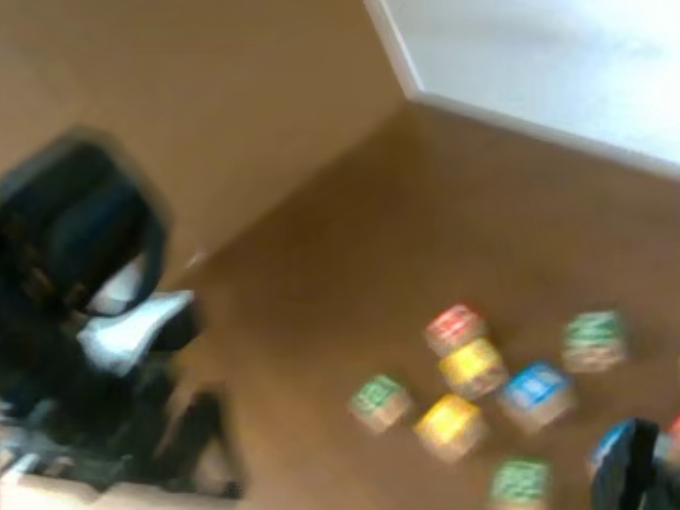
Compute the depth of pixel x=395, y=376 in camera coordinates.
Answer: Around 0.592 m.
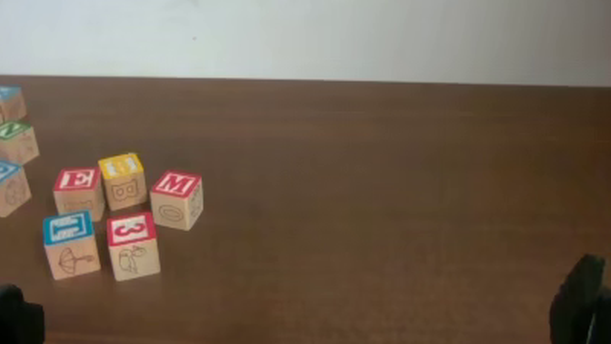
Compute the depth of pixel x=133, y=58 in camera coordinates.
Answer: Around 0.594 m.
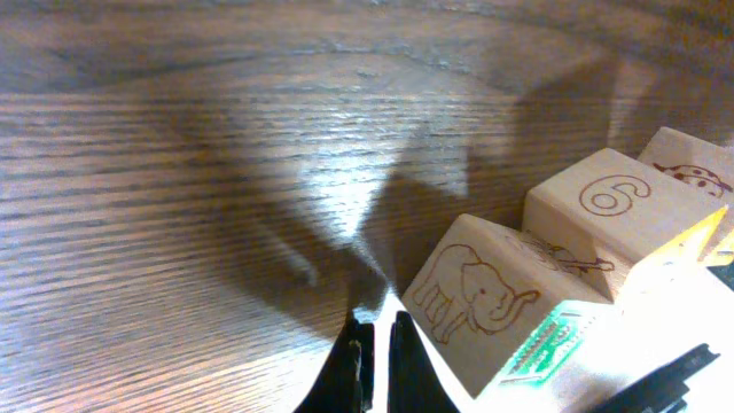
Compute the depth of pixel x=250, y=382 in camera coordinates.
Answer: Around 0.089 m.
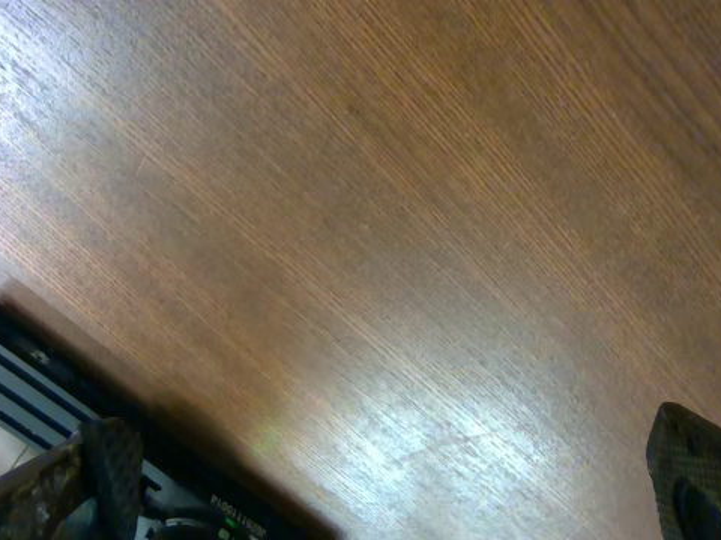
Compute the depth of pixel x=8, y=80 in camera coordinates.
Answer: Around 0.236 m.
